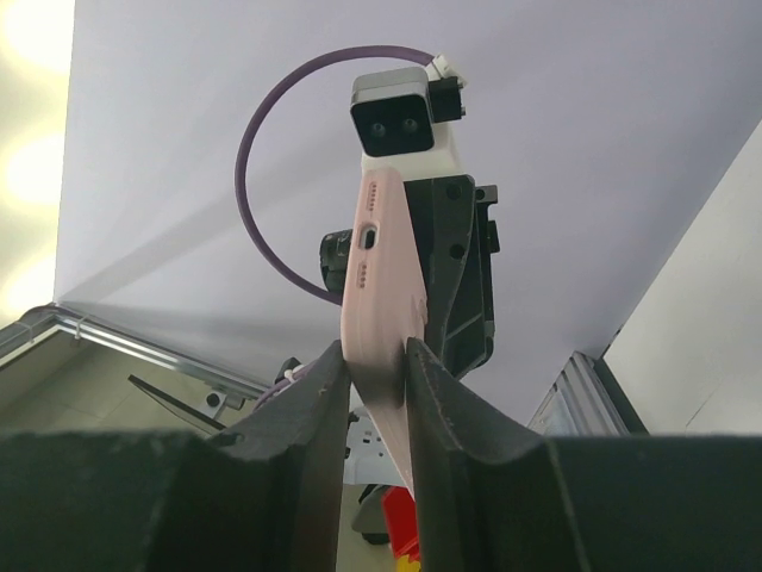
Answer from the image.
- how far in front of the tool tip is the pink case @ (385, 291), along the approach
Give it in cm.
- 0.6 cm
